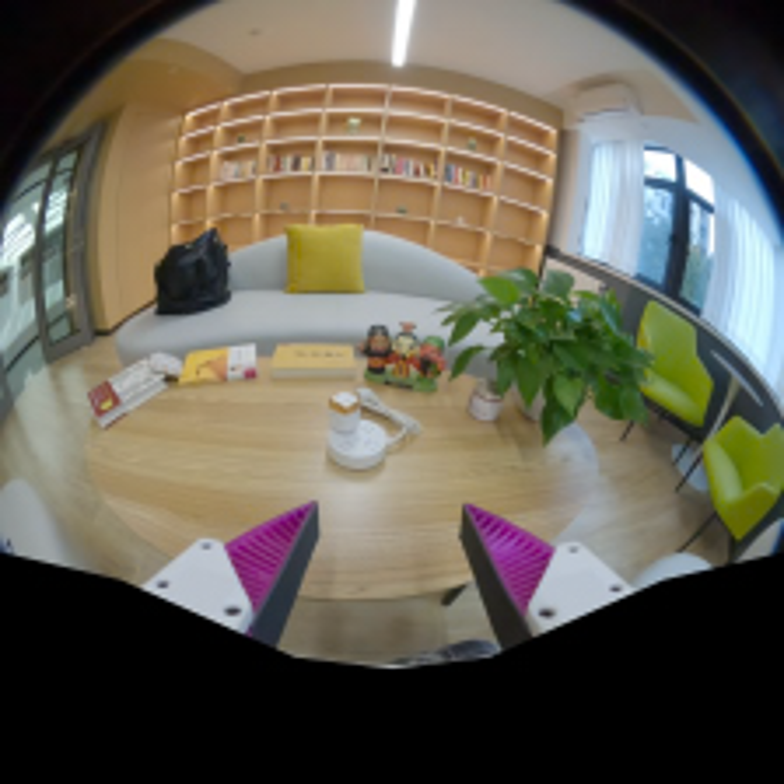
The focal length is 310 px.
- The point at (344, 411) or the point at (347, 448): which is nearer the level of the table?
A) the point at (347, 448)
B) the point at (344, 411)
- A)
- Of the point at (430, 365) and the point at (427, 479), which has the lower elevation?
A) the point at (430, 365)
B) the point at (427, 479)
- B)
